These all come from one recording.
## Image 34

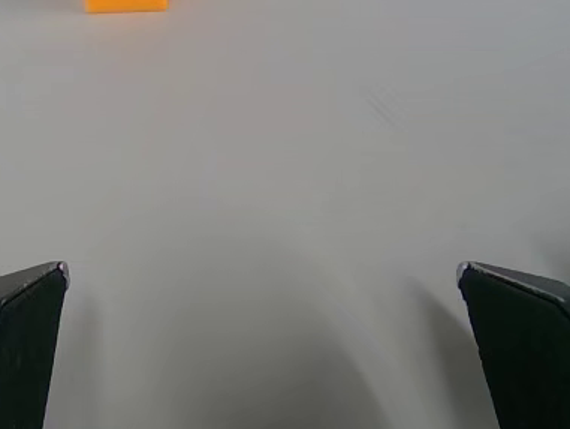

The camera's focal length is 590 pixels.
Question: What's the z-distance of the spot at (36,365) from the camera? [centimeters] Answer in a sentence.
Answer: From the lens, the spot at (36,365) is about 8.2 centimetres away.

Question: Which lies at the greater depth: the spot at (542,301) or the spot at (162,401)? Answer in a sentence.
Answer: Between the spot at (542,301) and the spot at (162,401), the greater distance from the camera belongs to the spot at (162,401).

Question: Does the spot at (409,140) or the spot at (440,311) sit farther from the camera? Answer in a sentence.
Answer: Comparing the spot at (409,140) with the spot at (440,311), the object at greater depth is the spot at (409,140).

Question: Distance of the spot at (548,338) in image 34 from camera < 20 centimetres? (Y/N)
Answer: Y.

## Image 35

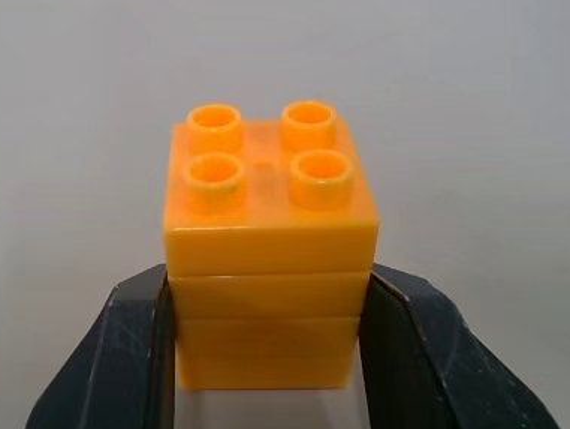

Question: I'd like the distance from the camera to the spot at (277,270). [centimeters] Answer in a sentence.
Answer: The image puts the spot at (277,270) at a depth of 8.9 centimetres.

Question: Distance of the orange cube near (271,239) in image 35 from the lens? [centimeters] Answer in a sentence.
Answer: The distance from the camera to the orange cube near (271,239) in image 35 is 8.5 centimetres.

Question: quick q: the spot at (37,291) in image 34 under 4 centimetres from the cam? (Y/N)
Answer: N.

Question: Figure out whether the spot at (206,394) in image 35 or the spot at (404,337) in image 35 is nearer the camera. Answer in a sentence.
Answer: The nearer to the camera, of the spot at (404,337) in image 35 and the spot at (206,394) in image 35, is the spot at (404,337) in image 35.

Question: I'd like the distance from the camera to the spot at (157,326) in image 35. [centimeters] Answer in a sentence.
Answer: Looking through the camera, the spot at (157,326) in image 35 is about 8.0 centimetres away.

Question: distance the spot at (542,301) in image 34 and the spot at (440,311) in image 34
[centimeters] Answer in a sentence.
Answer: The distance separating the spot at (542,301) in image 34 and the spot at (440,311) in image 34 is roughly 5.0 centimetres.

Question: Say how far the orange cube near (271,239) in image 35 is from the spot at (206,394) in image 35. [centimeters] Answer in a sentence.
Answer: Measured in 3D, the distance from the orange cube near (271,239) in image 35 to the spot at (206,394) in image 35 is 3.6 centimetres.

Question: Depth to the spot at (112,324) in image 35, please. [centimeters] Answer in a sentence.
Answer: The camera sees the spot at (112,324) in image 35 at a depth of 7.8 centimetres.

